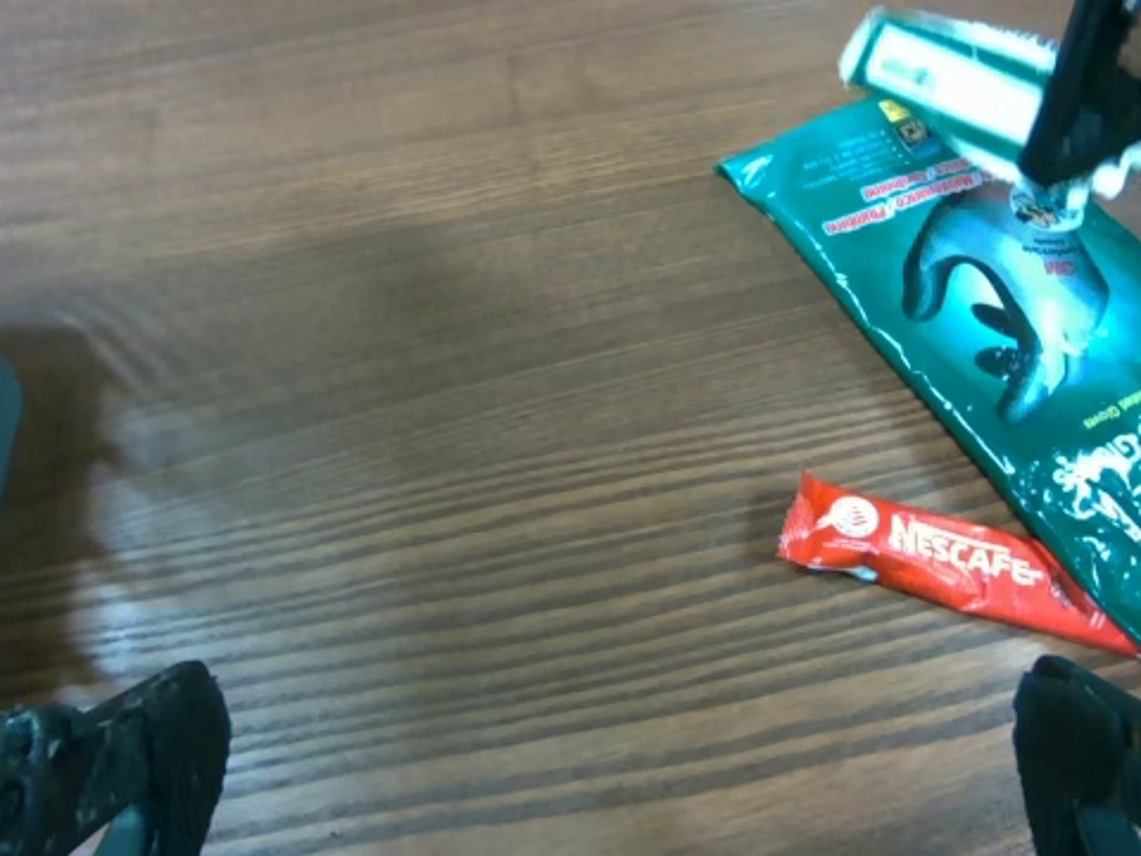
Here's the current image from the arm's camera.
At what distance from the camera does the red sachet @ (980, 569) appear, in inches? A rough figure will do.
10 inches.

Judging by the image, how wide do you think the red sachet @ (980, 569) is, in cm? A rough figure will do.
3 centimetres.

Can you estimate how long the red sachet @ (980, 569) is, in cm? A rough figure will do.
10 centimetres.

